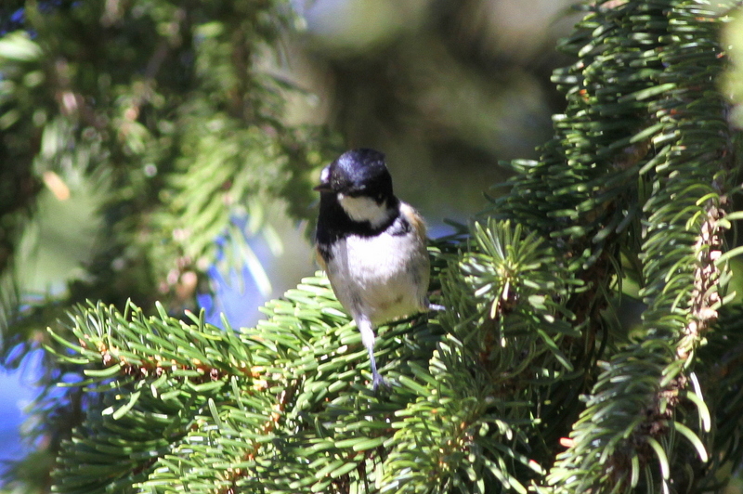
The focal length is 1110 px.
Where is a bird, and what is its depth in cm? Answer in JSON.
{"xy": [371, 245], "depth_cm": 46.3}
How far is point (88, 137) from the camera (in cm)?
50.4
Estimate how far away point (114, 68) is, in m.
0.509
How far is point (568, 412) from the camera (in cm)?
36.4
